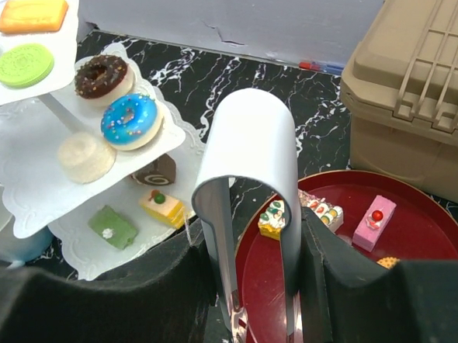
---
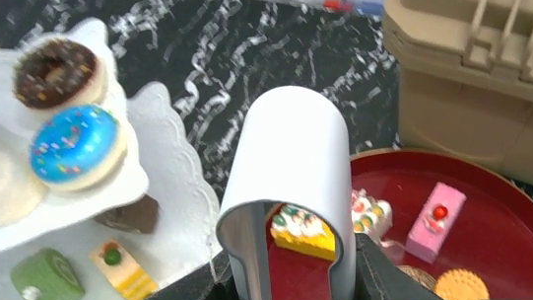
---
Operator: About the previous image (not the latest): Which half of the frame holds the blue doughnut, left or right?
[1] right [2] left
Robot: [2]
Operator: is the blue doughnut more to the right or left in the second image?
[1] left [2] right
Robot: [1]
